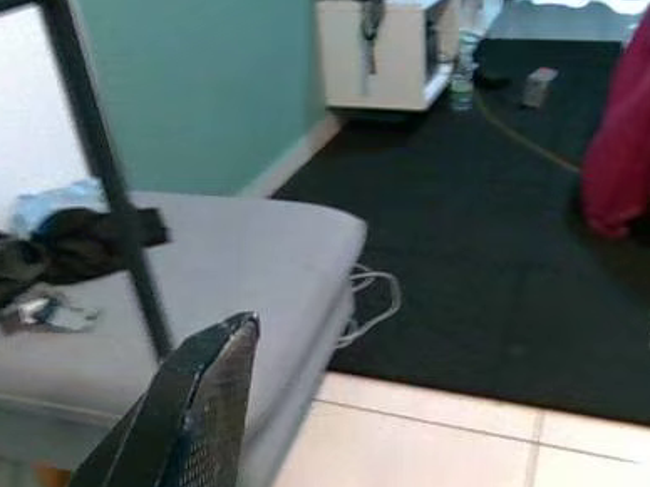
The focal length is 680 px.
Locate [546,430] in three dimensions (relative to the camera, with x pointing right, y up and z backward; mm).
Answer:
(402, -337, -1175)

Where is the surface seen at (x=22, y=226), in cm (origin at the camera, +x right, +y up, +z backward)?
(-41.9, 2.4, -97.0)

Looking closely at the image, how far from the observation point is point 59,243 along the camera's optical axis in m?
0.936

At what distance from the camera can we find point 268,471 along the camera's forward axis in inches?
31.30

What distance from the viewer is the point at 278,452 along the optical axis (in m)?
0.805

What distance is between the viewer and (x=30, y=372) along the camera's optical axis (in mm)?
822

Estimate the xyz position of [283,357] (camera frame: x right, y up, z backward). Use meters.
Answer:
(-0.047, -0.136, -0.816)

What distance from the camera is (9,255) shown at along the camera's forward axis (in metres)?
0.902

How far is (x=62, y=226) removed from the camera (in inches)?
37.22

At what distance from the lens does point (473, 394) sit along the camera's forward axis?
4.080 feet

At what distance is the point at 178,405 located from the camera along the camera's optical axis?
0.083 metres

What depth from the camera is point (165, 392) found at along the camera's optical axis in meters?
0.087

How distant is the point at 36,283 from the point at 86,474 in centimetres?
90.9
